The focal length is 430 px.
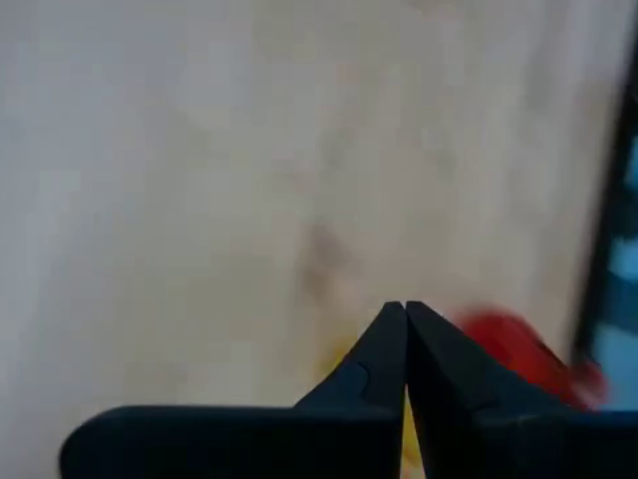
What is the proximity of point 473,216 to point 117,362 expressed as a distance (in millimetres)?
260

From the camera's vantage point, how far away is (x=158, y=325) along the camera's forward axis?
0.903ft

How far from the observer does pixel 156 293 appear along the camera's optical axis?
0.275 meters

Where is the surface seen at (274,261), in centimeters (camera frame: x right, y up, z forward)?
(-2.9, -1.5, 28.9)

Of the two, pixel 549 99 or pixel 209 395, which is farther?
pixel 549 99

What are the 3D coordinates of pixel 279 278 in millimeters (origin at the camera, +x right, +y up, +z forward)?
(-25, -26, 290)

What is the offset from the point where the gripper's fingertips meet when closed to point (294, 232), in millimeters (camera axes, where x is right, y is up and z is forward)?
(-37, 25, 184)

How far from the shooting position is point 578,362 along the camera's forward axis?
13.18 inches

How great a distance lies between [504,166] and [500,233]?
0.052m

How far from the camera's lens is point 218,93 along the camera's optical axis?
28.4 cm

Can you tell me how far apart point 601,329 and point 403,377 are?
35.9cm

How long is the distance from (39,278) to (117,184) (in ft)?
0.228

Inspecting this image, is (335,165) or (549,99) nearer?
(335,165)

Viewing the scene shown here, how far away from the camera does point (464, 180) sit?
0.317 metres

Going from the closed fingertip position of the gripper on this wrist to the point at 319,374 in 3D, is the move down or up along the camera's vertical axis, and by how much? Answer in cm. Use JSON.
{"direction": "down", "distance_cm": 7.2}

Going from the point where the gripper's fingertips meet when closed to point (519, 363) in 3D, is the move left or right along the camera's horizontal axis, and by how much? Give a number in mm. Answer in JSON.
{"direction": "right", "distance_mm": 105}

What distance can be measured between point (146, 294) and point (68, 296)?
0.139 feet

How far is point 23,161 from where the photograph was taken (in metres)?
0.263

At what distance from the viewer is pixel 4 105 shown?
26.2cm

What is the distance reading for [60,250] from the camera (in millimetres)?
266

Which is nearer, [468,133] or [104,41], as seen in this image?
[104,41]

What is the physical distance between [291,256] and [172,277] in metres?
0.075

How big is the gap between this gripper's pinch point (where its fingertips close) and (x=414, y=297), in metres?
0.207

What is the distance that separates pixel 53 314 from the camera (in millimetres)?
265

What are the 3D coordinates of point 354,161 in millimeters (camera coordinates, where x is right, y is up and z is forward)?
(25, 54, 300)
